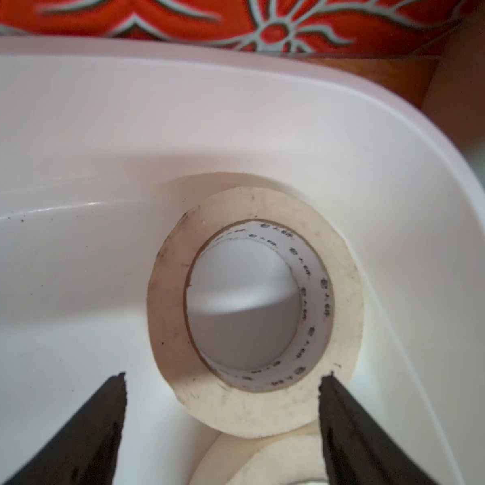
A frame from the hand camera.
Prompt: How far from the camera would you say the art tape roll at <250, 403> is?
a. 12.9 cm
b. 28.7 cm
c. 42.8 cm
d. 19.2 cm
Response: a

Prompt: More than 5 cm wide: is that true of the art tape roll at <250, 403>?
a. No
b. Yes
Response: b

